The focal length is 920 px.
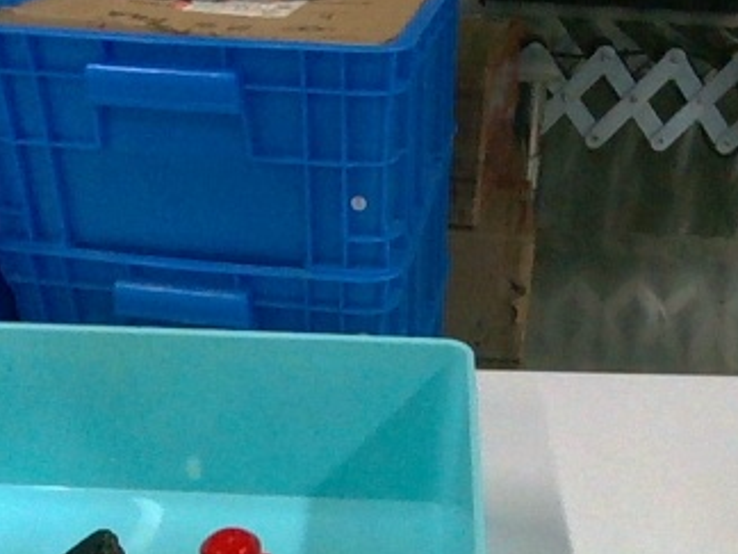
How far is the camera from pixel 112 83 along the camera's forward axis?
61.7cm

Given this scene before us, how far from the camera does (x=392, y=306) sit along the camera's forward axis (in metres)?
0.670

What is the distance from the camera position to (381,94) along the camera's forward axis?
606 millimetres

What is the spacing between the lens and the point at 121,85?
0.617m

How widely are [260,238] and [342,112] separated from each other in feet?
0.368

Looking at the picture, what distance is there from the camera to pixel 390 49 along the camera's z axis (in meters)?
0.595

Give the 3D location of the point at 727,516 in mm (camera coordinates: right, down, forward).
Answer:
(201, 134, 493)

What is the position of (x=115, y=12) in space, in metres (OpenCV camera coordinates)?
(-0.194, -0.201, 0.736)

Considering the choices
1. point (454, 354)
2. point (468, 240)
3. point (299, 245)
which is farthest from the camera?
point (468, 240)

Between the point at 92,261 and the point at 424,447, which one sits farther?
the point at 92,261

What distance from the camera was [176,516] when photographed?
0.482 m

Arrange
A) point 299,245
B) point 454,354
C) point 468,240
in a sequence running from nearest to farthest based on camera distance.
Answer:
1. point 454,354
2. point 299,245
3. point 468,240

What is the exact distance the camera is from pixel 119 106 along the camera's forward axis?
640mm

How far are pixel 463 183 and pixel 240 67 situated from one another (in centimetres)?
47.6

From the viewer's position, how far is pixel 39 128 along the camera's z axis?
659 millimetres

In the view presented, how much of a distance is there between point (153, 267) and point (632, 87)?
3.324 feet

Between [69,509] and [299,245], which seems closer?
[69,509]

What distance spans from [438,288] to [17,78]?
1.297ft

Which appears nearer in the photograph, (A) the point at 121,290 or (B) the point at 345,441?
(B) the point at 345,441

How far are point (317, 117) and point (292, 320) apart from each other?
15.0cm

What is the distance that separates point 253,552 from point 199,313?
1.049 feet

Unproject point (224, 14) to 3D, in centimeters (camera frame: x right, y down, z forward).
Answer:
(-11.4, -20.6, 75.8)

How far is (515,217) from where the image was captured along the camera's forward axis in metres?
1.112
